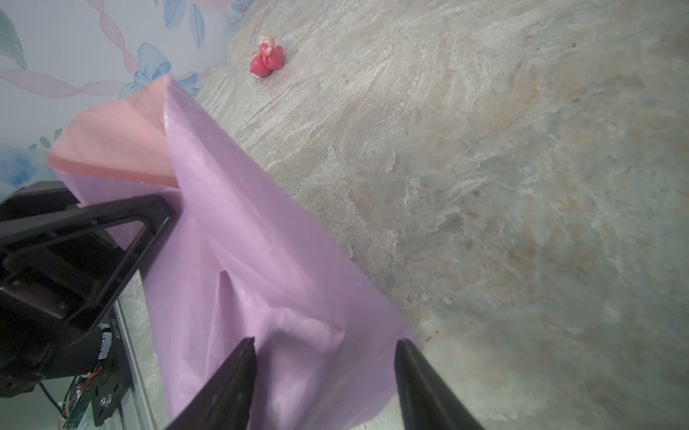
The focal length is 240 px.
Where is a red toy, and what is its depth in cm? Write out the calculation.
Location: (269, 60)
Endpoints: (258, 76), (276, 46)
Size in pixels = sqrt((276 - 258)**2 + (76 - 46)**2) = 35 px
True size ~ 5.3 cm
Distance from the camera = focal length * true size / size in pixels = 240 * 5.3 / 35 = 36.3 cm
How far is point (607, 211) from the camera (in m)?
0.155
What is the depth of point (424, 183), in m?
0.220
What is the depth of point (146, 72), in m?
0.524
